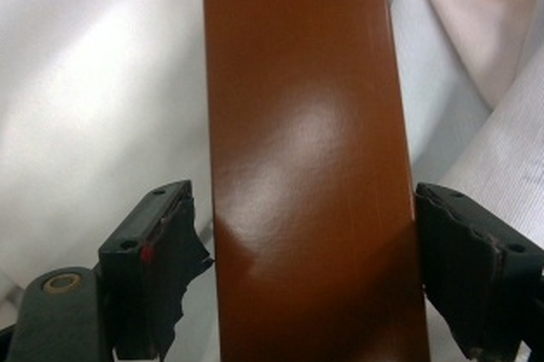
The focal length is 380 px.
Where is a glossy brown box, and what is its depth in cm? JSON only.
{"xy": [323, 323], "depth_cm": 8.8}
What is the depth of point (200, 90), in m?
0.163
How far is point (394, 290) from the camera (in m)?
0.085
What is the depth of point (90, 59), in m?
0.156
